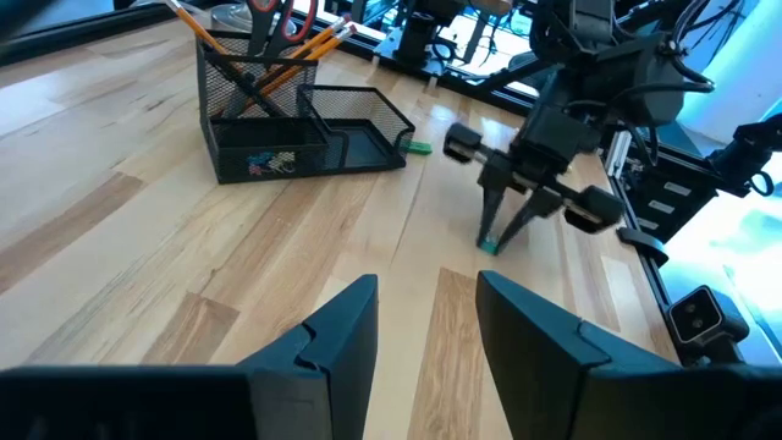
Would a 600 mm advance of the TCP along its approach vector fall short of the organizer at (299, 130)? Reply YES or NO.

NO.

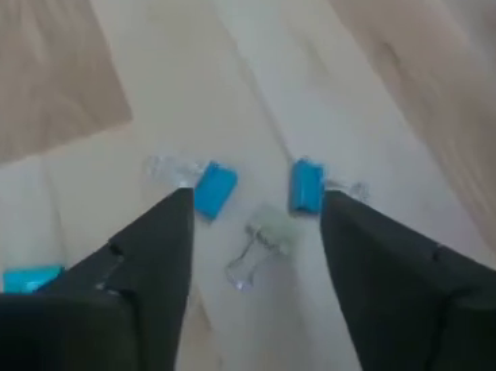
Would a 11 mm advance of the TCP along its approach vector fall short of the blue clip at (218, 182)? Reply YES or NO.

YES.

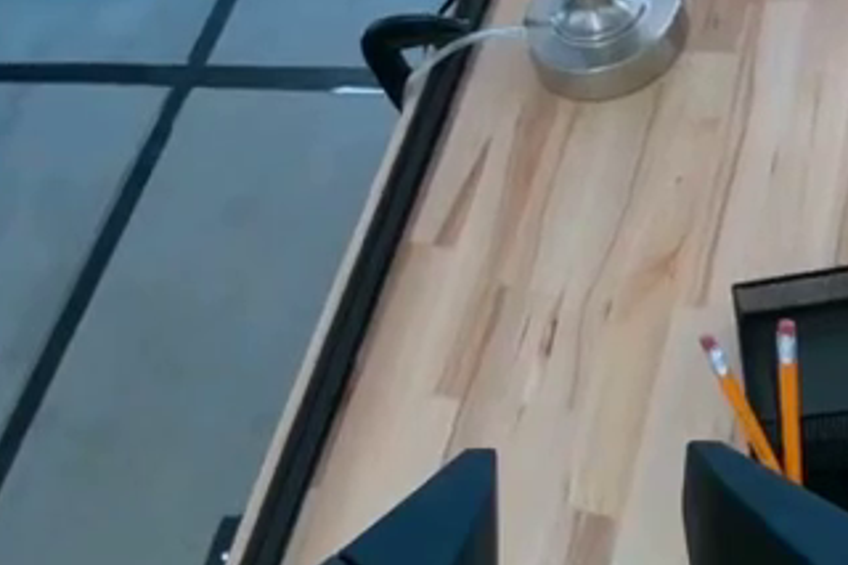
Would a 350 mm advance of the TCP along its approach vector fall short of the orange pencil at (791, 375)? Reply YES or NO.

NO.

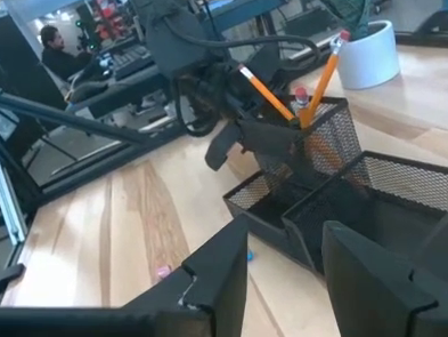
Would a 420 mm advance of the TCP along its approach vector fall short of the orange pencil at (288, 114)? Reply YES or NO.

NO.

